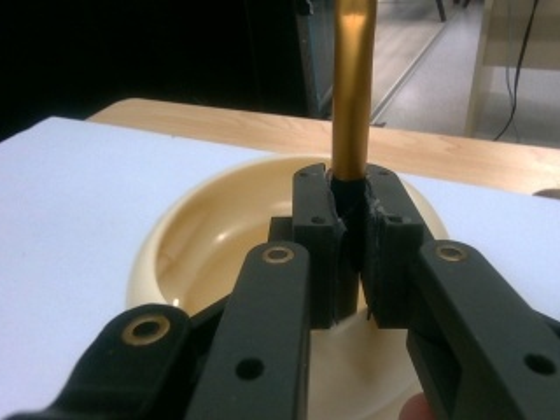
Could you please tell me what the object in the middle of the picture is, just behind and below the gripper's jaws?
A cream-coloured bowl
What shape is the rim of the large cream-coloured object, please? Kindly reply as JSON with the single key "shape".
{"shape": "round"}
the spot at (231, 112) or the spot at (177, 90) nearer to camera
Tell me briefly.
Should be the spot at (231, 112).
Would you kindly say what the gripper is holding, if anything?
A slim golden rod
What's farther from the viewpoint: the slim golden rod near (352, 86) or the spot at (420, 123)? Answer in a sentence.
The spot at (420, 123) lies farther out.
